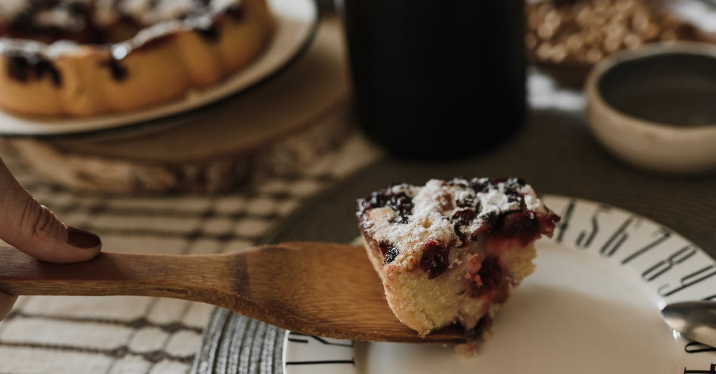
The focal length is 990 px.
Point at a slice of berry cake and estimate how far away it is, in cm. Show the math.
Pixel: (451, 248)
Edges: (373, 265), (558, 219)
Size in pixels = √((558 − 373)² + (265 − 219)²) = 191 px
Real size ≈ 7.6 cm
Distance = focal length × real size ÷ size in pixels = 990 × 7.6 ÷ 191 = 39.4 cm
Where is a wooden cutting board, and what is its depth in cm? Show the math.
Pixel: (214, 135)
Edges: (45, 178), (348, 95)
Size in pixels = √((348 − 45)² + (178 − 95)²) = 314 px
Real size ≈ 17.6 cm
Distance = focal length × real size ÷ size in pixels = 990 × 17.6 ÷ 314 = 55.5 cm
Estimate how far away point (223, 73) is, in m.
0.561
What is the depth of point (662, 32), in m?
0.575
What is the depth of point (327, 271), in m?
0.418
